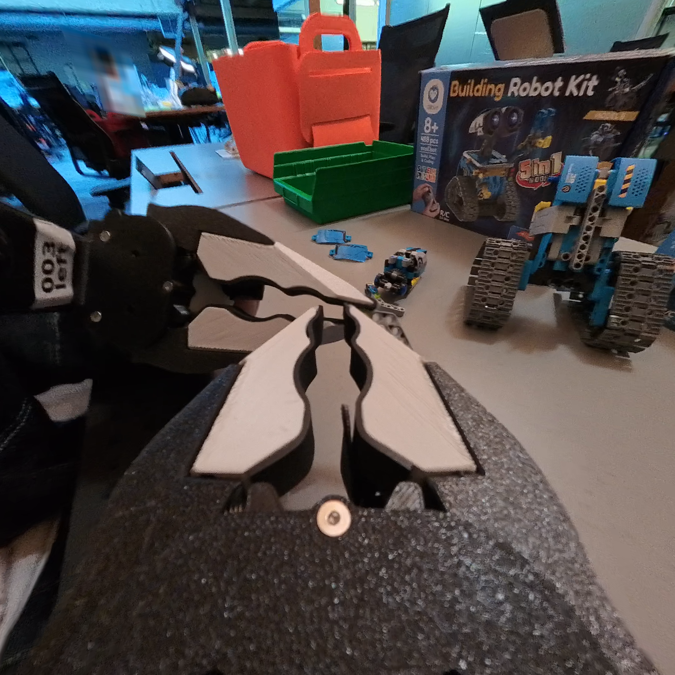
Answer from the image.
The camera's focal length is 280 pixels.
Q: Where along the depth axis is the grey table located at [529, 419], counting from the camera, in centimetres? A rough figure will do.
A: It's 23 cm away.
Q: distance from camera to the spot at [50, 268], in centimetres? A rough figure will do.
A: Roughly 13 cm from the viewpoint.
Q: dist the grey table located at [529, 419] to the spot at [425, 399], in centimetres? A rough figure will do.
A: 21 cm or so.
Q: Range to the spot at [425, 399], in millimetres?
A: Roughly 81 mm from the viewpoint.
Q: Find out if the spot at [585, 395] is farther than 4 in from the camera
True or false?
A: true
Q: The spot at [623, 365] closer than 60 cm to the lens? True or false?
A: true
